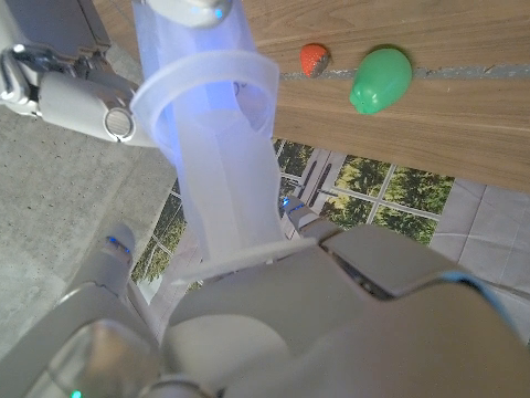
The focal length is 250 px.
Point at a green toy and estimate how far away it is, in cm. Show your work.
Pixel: (384, 72)
Opposite edges: (361, 63), (397, 99)
Span in the image = √((397 − 361)² + (99 − 63)²) = 51 px
True span ≈ 6.5 cm
Depth = focal length × true span / span in the image = 250 × 6.5 / 51 = 31.9 cm
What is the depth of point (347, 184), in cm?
62.2
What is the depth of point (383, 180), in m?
0.58
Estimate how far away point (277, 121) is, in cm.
69.7
